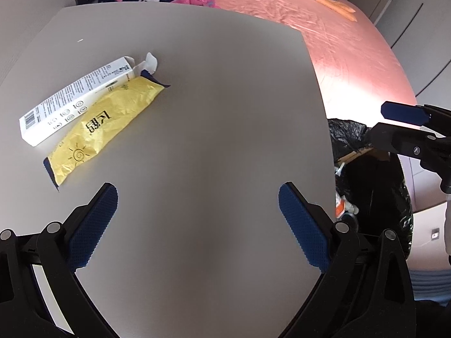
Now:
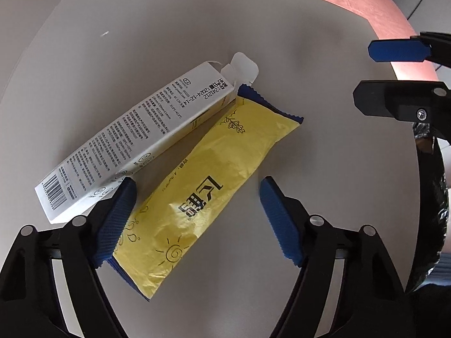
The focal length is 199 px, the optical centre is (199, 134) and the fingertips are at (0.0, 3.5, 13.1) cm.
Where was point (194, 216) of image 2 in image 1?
[93, 132]
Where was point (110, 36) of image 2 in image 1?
[88, 43]
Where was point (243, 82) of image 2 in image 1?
[145, 68]
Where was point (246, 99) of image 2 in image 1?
[141, 76]
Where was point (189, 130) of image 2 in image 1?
[106, 92]
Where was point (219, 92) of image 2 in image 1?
[123, 71]
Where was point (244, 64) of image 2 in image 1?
[150, 60]
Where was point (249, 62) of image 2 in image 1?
[152, 58]
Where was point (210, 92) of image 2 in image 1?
[118, 71]
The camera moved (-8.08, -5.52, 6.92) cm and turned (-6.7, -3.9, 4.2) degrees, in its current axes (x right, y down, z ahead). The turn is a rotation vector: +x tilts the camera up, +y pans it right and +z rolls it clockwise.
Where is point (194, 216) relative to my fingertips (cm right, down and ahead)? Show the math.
Match in image 1: (93, 132)
Lens distortion: large, but it has little effect on this depth
Corrected for the turn = (93, 132) rotated by (6.7, 3.9, -4.2) degrees = (109, 116)
Disparity in y = 116 - 216 = -100 px
Pixels from centre = 116 - 134 = -18 px
Depth = (focal length * move down - pixels from centre * move ahead) / disparity = (199 * (-5.52) - (-18) * 6.92) / (-100) = (-1098.48 - (-124.56)) / (-100) = -973.92 / (-100) = 9.7 cm
Right of the camera ≈ -0.2 cm
Down from the camera ≈ 4.3 cm
From the fingertips = (right, down, depth) - fingertips = (-0.2, 4.3, 9.7) - (0.0, 3.5, 13.1) = (-0.2, 0.8, -3.4) cm
Between the fingers? maybe
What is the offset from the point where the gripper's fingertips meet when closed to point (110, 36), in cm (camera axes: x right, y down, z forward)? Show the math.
Match in image 1: (88, 43)
Lens distortion: too large to triangulate
Estimated depth ≈ 16.2 cm
Right of the camera ≈ -8.5 cm
Down from the camera ≈ -9.4 cm
From the fingertips = (right, down, depth) - fingertips = (-8.5, -9.4, 16.2) - (0.0, 3.5, 13.1) = (-8.5, -12.9, 3.1) cm
Between the fingers? no
